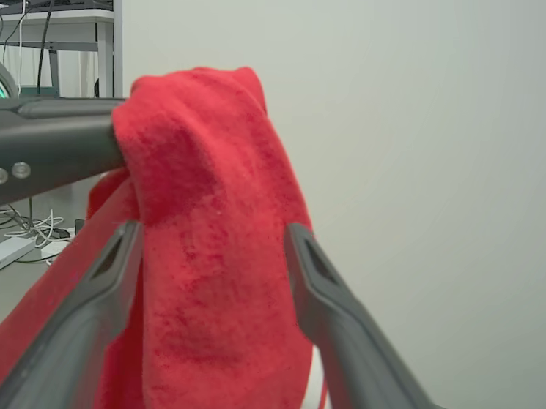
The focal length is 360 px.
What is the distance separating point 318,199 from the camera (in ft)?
2.27

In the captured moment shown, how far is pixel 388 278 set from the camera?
0.68m

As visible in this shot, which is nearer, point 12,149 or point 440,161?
point 12,149

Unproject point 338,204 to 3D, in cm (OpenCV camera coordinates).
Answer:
(11.6, 0.1, 68.3)

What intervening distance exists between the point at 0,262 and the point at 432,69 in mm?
1277

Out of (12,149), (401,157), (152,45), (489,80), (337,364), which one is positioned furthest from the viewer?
(152,45)

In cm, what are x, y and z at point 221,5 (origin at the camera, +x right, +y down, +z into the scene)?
(-9.6, -37.0, 66.5)

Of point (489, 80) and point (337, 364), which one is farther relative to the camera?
point (489, 80)

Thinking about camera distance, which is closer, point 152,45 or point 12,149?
point 12,149

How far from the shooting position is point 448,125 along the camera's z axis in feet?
1.94

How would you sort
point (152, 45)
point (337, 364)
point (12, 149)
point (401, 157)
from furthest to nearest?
1. point (152, 45)
2. point (401, 157)
3. point (12, 149)
4. point (337, 364)

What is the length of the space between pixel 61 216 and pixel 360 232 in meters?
1.27

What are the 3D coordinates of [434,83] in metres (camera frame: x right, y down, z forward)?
(0.239, -0.182, 0.581)

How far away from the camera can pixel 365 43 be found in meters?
0.60

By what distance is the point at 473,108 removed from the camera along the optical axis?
573 millimetres

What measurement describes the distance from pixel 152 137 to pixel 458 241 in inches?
24.64

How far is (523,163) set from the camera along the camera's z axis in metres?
0.57

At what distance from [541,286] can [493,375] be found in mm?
184

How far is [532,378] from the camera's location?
63.9cm

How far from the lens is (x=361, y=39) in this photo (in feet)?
1.97

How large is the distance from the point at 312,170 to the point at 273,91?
164mm

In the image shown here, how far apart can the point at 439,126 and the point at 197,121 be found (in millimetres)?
565

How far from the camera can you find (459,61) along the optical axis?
22.19 inches
